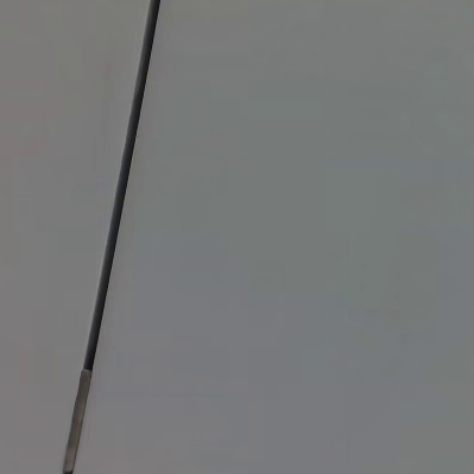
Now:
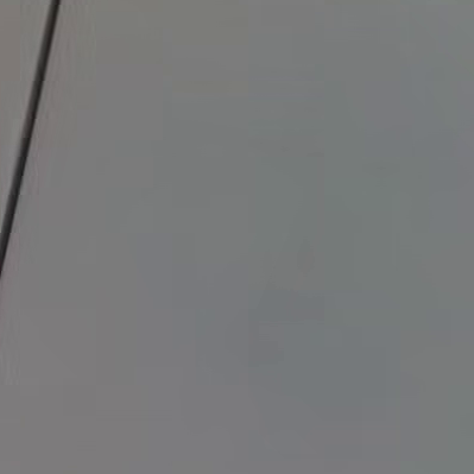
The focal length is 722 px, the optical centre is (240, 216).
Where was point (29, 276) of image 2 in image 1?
[145, 224]
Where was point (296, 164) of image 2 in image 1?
[404, 109]
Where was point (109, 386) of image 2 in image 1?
[224, 329]
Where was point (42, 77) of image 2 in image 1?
[152, 31]
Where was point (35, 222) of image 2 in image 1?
[149, 172]
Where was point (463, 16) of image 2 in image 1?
out of view
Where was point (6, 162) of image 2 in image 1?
[121, 115]
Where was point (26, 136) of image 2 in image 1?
[139, 89]
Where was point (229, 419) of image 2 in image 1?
[340, 363]
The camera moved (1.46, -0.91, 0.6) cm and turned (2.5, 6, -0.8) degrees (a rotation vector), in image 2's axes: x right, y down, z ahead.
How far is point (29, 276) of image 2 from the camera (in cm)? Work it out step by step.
Same point in image 1: (145, 224)
Lens distortion: small
With the camera's turn undone = (145, 224) rotated by (-2.5, -6, 0.8) degrees = (66, 254)
Shift in x = 66 − 29 = 37 px
Pixels from centre = 66 − 240 = -174 px
Depth = (focal length × move right − pixels from centre × move ahead) / shift = (722 × 1.46 − (-174) × 0.6) / 37 = (1054.12 − (-104.4)) / 37 = 1158.52 / 37 = 31.3 cm
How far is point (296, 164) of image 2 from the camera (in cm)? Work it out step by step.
Same point in image 1: (404, 109)
Lens distortion: small
With the camera's turn undone = (404, 109) rotated by (-2.5, -6, 0.8) degrees = (327, 144)
Shift in x = 327 − 296 = 31 px
Pixels from centre = 327 − 240 = 87 px
Depth = (focal length × move right − pixels from centre × move ahead) / shift = (722 × 1.46 − 87 × 0.6) / 31 = (1054.12 − 52.2) / 31 = 1001.92 / 31 = 32.3 cm
